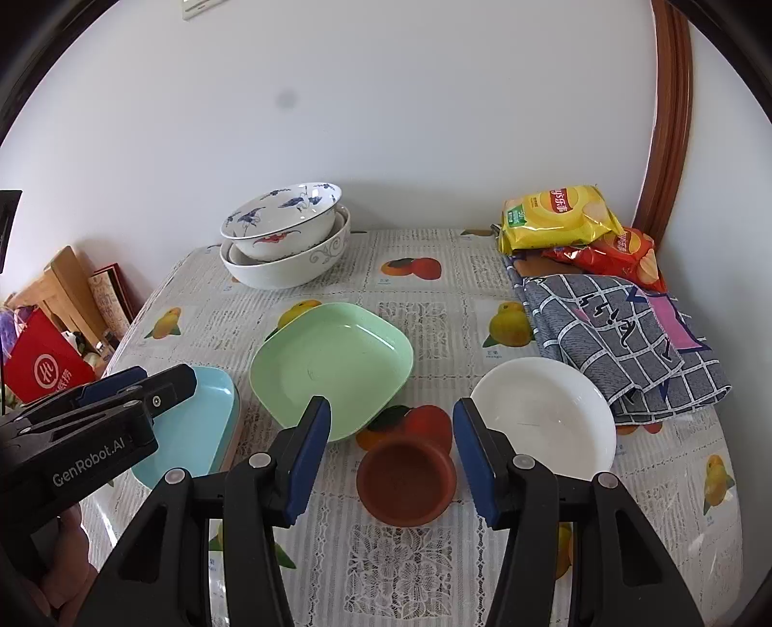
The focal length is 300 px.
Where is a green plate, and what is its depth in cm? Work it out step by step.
Location: (333, 364)
Edge pixels: (274, 420), (385, 320)
Span in the image = √((385 - 274)² + (420 - 320)²) = 149 px
Physical span ≈ 15.0 cm
Depth = focal length · physical span / span in the image = 300 · 15.0 / 149 = 30.2 cm
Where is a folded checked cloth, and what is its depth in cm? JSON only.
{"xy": [623, 338], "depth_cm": 26.3}
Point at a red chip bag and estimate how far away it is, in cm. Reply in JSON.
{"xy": [623, 252], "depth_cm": 32.4}
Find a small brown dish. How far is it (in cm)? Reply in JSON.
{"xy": [408, 479], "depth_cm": 20.7}
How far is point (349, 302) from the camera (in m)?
0.32
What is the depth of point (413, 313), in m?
0.34
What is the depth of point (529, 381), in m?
0.23
